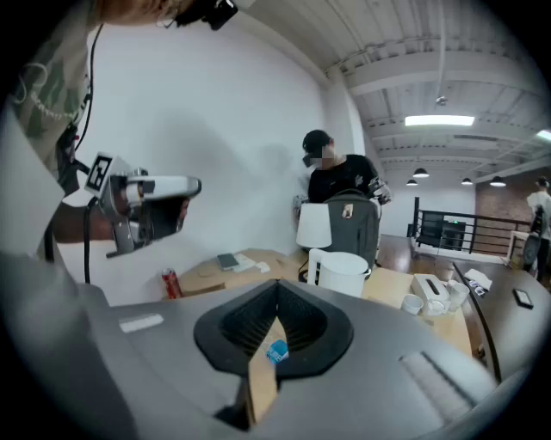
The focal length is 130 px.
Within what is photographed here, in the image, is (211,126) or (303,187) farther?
(303,187)

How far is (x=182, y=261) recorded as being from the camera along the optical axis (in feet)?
1.620

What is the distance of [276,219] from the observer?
29.07 inches

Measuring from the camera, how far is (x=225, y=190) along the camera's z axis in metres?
0.575

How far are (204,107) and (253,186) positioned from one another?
472 mm

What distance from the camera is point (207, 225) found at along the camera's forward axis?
1.785 ft

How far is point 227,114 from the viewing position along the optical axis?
1.734 ft

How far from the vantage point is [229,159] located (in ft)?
1.859

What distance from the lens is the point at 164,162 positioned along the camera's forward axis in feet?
1.383

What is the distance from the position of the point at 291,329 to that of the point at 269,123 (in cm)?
84.9

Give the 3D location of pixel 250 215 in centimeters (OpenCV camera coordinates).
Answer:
(-13.5, -1.4, 65.1)

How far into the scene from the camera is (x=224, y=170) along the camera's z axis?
561 millimetres

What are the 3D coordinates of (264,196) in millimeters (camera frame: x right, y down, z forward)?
(-64, -116, 683)

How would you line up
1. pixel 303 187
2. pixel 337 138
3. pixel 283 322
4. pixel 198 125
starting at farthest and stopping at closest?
pixel 337 138 → pixel 303 187 → pixel 198 125 → pixel 283 322

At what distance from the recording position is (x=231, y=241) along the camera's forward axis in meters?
0.612

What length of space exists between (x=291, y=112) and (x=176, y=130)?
0.685 meters

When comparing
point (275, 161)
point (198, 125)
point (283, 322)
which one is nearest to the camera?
point (283, 322)

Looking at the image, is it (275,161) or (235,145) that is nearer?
(235,145)

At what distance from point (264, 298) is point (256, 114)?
0.821m

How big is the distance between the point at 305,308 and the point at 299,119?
39.67 inches

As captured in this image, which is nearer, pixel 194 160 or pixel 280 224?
pixel 194 160

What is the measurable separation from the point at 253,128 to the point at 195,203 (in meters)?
0.482

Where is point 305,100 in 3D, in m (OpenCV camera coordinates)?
(0.213, -0.878, 0.766)
